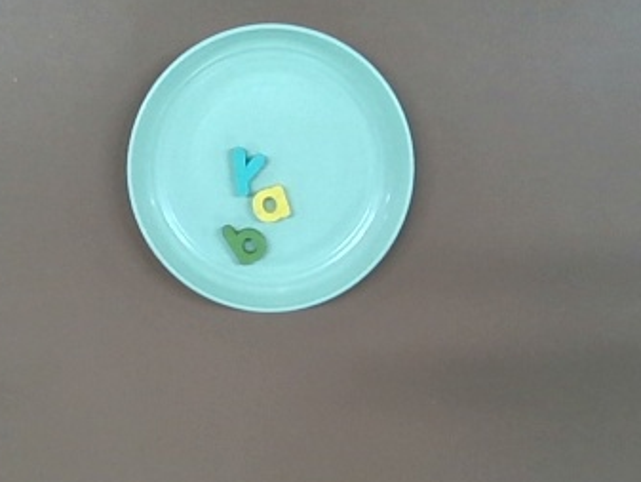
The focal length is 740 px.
> Now find how far pixel 189,271 is from pixel 259,353.
1. 0.052 meters
2. 0.087 meters
2.
> Give the depth of pixel 6,21 relative to the camera.
1. 0.499 meters
2. 0.776 meters
3. 1.208 meters
1.
> what is distance of pixel 495,458 to the camera
1. 0.591 meters
2. 1.002 meters
3. 0.349 meters
4. 1.699 meters
1.
> Pixel 168,48 and pixel 293,246: distance?
1. 0.086 meters
2. 0.166 meters
3. 0.045 meters
4. 0.319 meters
2.
